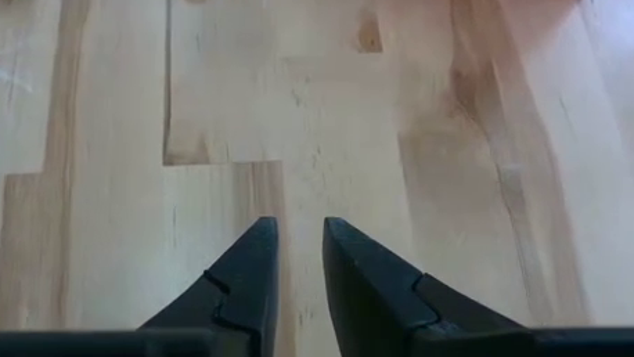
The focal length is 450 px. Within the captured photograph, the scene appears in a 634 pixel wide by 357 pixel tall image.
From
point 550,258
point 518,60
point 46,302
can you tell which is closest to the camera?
point 46,302

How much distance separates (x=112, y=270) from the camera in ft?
0.477

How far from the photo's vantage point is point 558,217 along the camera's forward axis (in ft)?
0.565

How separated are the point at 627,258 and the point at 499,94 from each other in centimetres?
7.3

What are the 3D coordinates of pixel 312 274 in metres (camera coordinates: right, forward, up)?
(-0.002, 0.154, -0.032)

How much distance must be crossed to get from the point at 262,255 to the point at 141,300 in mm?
81

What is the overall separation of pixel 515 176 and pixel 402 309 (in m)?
0.127

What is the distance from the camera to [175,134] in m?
0.162

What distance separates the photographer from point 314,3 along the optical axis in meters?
0.187

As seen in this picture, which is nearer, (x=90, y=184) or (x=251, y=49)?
(x=90, y=184)

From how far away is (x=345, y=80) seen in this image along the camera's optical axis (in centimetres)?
17.8

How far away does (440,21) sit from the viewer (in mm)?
192

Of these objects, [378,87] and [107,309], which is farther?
[378,87]

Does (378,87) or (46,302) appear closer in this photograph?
(46,302)

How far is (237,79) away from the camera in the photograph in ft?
0.566

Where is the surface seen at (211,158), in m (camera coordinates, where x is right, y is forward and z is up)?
(-0.039, 0.162, 0.007)

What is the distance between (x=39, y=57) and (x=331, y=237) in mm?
144

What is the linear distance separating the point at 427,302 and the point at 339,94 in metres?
0.120

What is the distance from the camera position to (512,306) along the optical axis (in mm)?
160

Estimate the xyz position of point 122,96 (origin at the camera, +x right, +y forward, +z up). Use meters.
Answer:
(-0.074, 0.164, 0.031)

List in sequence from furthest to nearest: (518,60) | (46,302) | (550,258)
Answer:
(518,60) → (550,258) → (46,302)

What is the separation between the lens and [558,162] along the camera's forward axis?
0.179m

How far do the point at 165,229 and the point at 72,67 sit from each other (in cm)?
7.6
